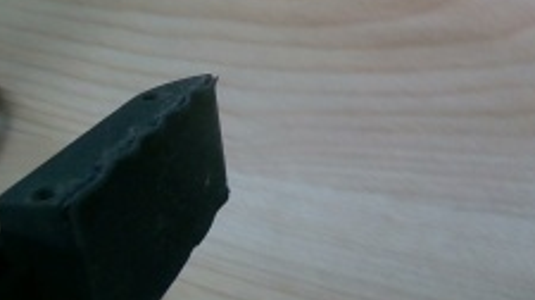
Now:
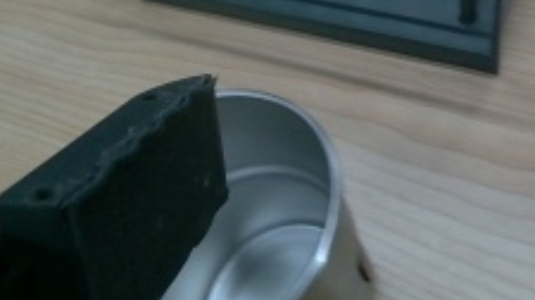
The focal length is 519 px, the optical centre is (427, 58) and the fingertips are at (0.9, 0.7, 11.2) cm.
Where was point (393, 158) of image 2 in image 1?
[62, 2]
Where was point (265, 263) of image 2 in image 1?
out of view
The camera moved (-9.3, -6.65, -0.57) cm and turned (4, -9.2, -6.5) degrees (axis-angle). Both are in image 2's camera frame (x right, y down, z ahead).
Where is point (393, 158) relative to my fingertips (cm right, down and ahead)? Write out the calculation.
Match in image 1: (62, 2)
Lens distortion: small
Corrected for the turn = (62, 2) rotated by (-4, 9.2, 6.5) degrees = (182, 9)
Parallax in x = 182 - 393 = -211 px
Pixels from centre = 182 - 427 = -245 px
Depth = (focal length × move right - pixels from centre × move ahead) / parallax = (519 × (-9.3) - (-245) × (-0.57)) / (-211) = (-4826.7 - 139.65) / (-211) = -4966.35 / (-211) = 23.5 cm
Right of the camera = (x - centre x) × depth / focal length = (393 - 427) × 23.5 / 519 = -1.5 cm
Down from the camera = (y - centre y) × depth / focal length = (158 - 58) × 23.5 / 519 = 4.5 cm
From the fingertips = (right, down, depth) - fingertips = (-1.5, 4.5, 23.5) - (0.9, 0.7, 11.2) = (-2.4, 3.8, 12.3) cm
Between the fingers? no
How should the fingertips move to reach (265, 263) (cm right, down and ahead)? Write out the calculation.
Match in image 1: out of view, so can't triangulate
Depth ≈ 19.3 cm
Right of the camera = (x - centre x) × depth / focal length = (265 - 427) × 19.3 / 519 = -6.0 cm
Down from the camera = (y - centre y) × depth / focal length = (263 - 58) × 19.3 / 519 = 7.6 cm
From the fingertips = (right, down, depth) - fingertips = (-6.0, 7.6, 19.3) - (0.9, 0.7, 11.2) = (-6.9, 6.9, 8.1) cm
Between the fingers? no
